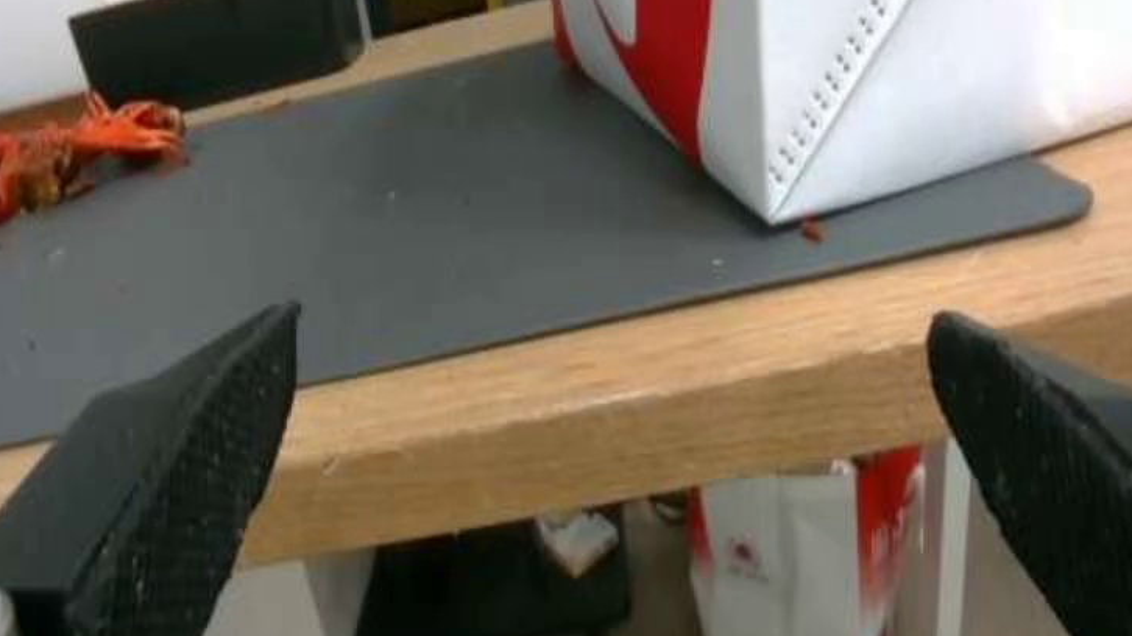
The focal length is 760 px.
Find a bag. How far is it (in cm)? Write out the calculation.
Location: (795, 558)
Opposite edges: (691, 550), (895, 588)
Apparent span = sqrt((895 - 691)**2 + (588 - 550)**2) = 208 px
Physical span ~ 25.7 cm
Depth = focal length * physical span / apparent span = 760 * 25.7 / 208 = 93.9 cm
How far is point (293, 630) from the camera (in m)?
1.082
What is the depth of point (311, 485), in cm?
18.7
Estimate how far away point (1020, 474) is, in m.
0.097
